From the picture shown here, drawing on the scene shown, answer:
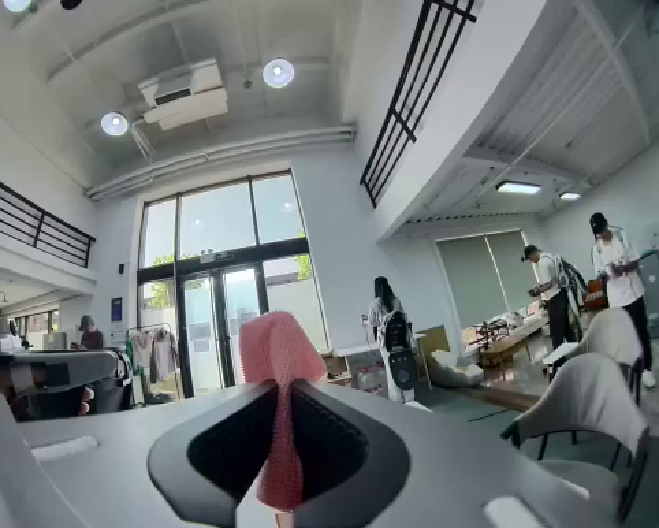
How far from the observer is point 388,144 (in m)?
2.866

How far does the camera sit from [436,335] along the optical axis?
3.140 m

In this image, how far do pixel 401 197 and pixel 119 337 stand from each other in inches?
196.81

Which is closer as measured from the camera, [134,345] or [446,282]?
[134,345]

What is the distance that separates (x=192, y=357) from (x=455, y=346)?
440.3 cm

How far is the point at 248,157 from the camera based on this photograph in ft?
12.184

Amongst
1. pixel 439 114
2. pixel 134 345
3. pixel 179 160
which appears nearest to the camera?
pixel 439 114

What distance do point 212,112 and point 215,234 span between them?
7.334 feet

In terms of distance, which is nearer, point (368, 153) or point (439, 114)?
point (439, 114)

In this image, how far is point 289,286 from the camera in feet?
11.101

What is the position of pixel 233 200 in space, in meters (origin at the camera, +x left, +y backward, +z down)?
(1.852, -3.726, -1.293)

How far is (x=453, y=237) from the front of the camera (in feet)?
12.485

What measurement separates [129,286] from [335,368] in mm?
3824

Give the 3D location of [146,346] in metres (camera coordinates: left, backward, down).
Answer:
(2.805, -2.300, 1.289)

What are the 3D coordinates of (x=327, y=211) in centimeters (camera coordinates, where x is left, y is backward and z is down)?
(2.2, -360.5, -91.6)

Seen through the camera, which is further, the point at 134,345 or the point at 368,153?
the point at 368,153

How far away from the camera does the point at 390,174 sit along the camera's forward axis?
3061mm

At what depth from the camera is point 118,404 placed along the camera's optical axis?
0.530m

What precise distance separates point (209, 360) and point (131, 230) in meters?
3.052

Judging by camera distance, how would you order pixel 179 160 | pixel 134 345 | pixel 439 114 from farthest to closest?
1. pixel 179 160
2. pixel 134 345
3. pixel 439 114

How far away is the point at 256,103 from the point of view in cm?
352.4

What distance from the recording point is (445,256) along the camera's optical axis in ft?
12.092

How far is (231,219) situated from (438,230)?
385.9 centimetres
